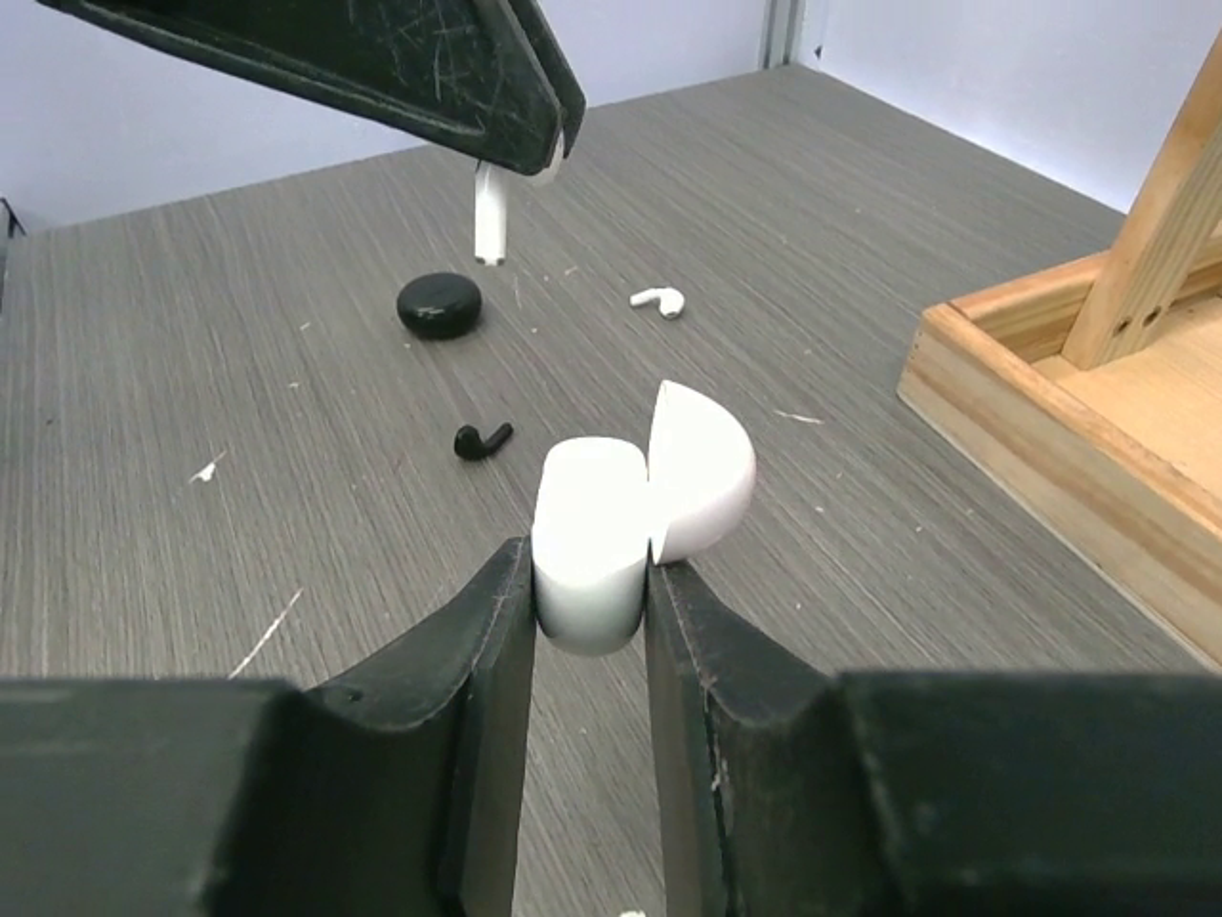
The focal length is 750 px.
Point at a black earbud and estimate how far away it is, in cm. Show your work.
Location: (472, 447)
Endpoints: (454, 445), (506, 441)
Apparent size = √((506 − 454)² + (445 − 441)²) = 52 px
Real size ≈ 2.6 cm
Distance from the camera = focal length × real size ÷ apparent size = 750 × 2.6 ÷ 52 = 37.5 cm
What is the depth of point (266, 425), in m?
0.383
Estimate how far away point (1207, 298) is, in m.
0.427
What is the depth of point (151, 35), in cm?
12.3
